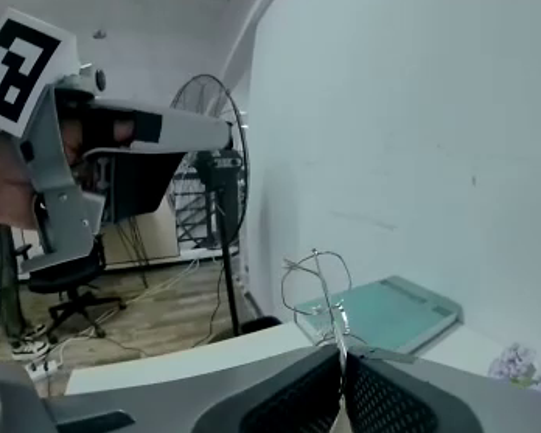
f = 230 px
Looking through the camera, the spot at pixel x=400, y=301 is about 0.34 metres away.
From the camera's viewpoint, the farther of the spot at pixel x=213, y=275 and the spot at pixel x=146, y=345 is the spot at pixel x=213, y=275.
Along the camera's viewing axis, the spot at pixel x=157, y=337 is 1.58 metres out.
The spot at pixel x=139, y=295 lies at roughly 2.14 metres from the camera.
